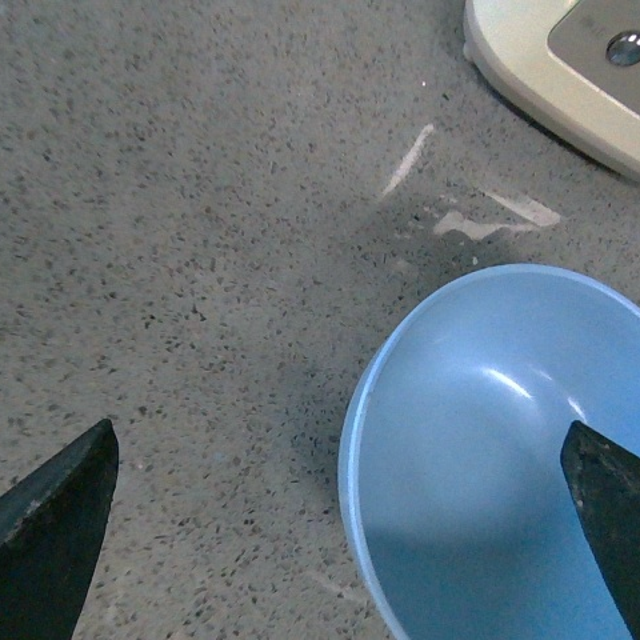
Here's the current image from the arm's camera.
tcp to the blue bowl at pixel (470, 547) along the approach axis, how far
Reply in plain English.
Around 5.2 cm forward.
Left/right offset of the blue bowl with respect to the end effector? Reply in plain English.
Something like 6.0 cm right.
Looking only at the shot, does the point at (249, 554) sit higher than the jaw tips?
No.
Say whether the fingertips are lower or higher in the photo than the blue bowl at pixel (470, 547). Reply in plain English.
In the photo, the fingertips appear higher than the blue bowl at pixel (470, 547).
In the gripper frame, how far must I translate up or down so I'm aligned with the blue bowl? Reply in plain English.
The blue bowl is 9.9 cm down.
